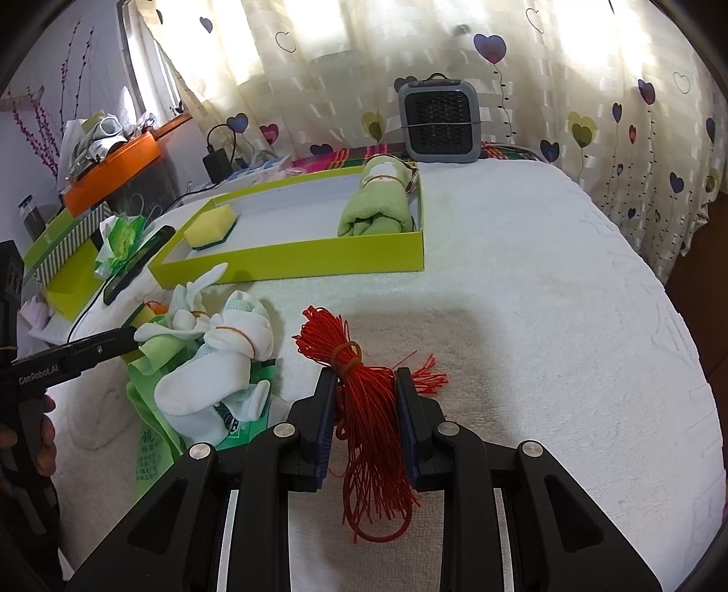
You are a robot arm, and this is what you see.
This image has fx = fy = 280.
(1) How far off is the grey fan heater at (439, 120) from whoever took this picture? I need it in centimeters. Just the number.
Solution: 32.4
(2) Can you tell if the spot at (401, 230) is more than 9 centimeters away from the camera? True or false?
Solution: True
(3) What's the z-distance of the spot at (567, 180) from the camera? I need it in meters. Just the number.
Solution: 0.270
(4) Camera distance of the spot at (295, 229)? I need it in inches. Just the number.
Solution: 10.6
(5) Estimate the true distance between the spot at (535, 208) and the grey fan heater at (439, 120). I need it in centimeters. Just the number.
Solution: 19.7
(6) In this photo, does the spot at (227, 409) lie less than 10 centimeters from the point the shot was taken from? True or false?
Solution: False
